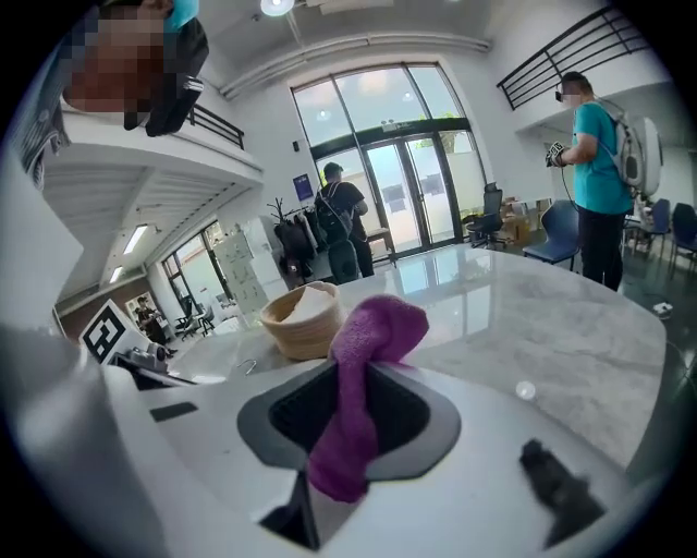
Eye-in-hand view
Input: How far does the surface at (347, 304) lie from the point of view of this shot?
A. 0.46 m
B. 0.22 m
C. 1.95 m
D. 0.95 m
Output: A
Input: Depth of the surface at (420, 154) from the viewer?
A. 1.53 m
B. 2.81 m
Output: B
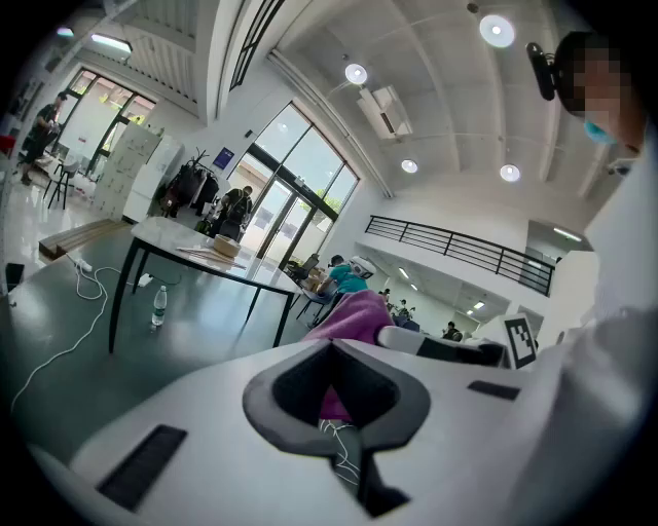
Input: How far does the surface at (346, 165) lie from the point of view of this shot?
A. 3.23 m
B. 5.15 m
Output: B
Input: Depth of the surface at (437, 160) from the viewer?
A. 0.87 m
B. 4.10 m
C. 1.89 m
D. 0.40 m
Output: B
